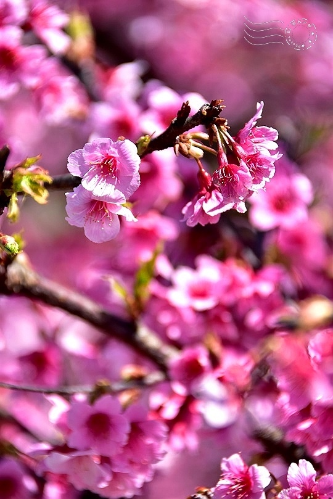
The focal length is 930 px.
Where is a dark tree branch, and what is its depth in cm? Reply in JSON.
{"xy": [162, 139], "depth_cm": 32.7}
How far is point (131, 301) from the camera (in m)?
0.437
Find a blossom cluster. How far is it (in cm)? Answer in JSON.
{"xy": [105, 446], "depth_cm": 37.8}
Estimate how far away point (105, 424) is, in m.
0.387
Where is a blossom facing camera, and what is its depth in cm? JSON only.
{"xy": [107, 168], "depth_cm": 32.4}
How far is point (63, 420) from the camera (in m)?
0.397
